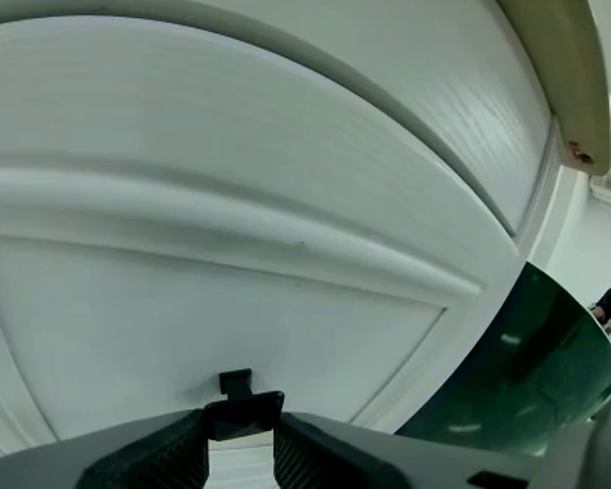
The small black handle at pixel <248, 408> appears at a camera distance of 7.9 centimeters.
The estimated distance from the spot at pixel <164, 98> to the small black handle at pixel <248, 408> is 11.5 centimeters.
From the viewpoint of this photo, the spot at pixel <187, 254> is 7.2 centimeters away.
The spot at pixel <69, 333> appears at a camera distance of 6.2 centimeters.
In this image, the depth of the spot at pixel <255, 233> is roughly 7.7 centimeters.
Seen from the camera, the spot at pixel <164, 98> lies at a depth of 5.2 centimeters.
